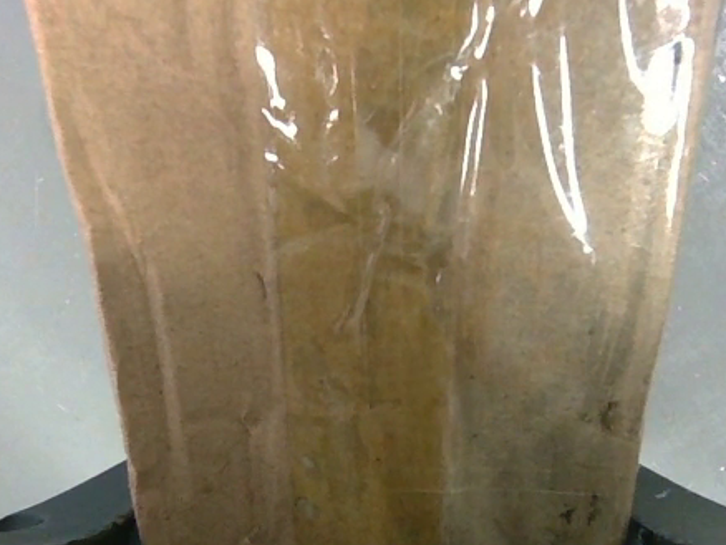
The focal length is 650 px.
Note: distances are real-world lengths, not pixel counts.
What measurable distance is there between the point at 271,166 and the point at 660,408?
233 mm

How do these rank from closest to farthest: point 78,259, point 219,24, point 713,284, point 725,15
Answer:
point 219,24
point 725,15
point 713,284
point 78,259

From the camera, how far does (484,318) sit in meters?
0.064

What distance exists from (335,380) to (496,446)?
1.8cm

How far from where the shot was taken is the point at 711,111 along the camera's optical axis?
21.4cm

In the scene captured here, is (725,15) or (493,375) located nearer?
(493,375)

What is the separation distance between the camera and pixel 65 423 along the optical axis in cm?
30.9

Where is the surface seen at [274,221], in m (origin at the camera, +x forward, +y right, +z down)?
(0.063, -0.009, -0.005)

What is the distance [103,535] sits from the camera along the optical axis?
69mm

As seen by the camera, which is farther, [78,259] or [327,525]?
[78,259]

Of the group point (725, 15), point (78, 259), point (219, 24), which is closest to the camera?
point (219, 24)

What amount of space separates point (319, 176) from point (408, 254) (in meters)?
0.011

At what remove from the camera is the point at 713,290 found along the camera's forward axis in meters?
0.231

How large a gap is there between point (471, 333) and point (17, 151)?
261 millimetres

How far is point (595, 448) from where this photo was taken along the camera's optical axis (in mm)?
67

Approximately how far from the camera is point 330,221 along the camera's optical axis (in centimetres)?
6.2

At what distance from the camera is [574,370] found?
2.58 inches

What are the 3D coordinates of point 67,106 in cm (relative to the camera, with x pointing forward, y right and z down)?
(6.3, -2.8, -1.6)

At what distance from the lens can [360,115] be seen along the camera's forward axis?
60mm

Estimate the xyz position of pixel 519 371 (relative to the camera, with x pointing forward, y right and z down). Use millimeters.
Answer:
(65, 16, 10)

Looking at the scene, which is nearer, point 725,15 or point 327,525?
point 327,525

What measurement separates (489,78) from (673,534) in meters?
0.051
